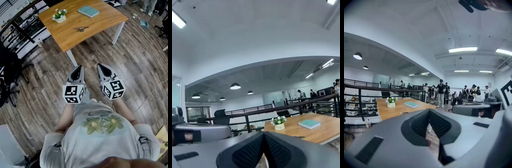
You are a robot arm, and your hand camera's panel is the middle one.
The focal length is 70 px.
larger camera distance the desk near (328, 130) or the spot at (285, 108) = the spot at (285, 108)
the spot at (242, 100) depth estimate = 6.2m
farther of the spot at (220, 52) and the spot at (310, 65) = the spot at (310, 65)
